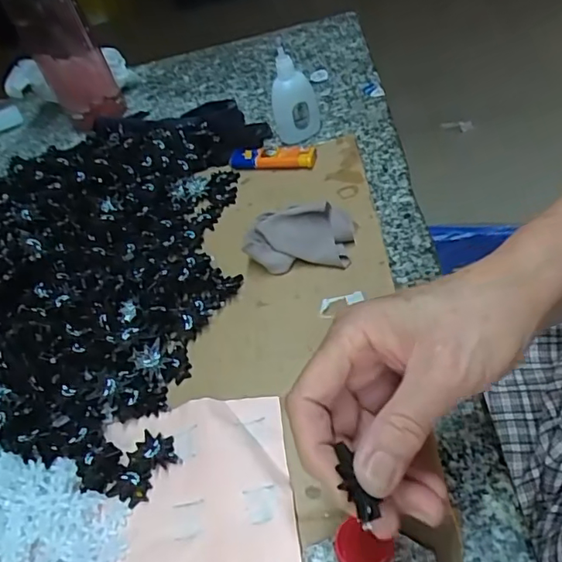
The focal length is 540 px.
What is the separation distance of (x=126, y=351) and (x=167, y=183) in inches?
7.76

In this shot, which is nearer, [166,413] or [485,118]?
[166,413]

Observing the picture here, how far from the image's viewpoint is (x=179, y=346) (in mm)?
373

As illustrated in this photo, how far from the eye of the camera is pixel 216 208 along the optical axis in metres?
0.47

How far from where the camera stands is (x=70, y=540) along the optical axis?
11.48 inches

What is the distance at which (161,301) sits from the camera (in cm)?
38.6

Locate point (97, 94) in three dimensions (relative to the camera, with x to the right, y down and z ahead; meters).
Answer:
(-0.233, -0.237, 0.690)

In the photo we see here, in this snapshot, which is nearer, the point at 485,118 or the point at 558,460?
the point at 558,460

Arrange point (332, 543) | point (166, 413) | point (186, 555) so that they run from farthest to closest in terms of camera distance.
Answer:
point (166, 413) → point (186, 555) → point (332, 543)

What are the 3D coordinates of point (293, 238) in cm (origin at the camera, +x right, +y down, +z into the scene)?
(0.9, -3.1, 39.5)

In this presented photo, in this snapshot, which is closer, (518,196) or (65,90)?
(65,90)

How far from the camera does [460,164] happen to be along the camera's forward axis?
1.88 m

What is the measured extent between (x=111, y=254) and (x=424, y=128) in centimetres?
152.5

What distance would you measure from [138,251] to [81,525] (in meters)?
0.21

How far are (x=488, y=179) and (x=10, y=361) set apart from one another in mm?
1908

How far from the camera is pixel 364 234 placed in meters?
0.41

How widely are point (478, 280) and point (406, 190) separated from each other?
0.755 feet

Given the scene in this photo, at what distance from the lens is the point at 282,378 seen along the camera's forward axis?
33.7 cm

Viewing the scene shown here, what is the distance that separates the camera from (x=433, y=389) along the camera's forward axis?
0.21m

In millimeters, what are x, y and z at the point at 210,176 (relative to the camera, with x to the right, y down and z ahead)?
(-65, -95, 497)

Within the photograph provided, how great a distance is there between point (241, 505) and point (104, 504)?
8.2 centimetres

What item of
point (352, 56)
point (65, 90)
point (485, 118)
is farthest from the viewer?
point (485, 118)

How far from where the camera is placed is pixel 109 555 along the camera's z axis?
0.942ft
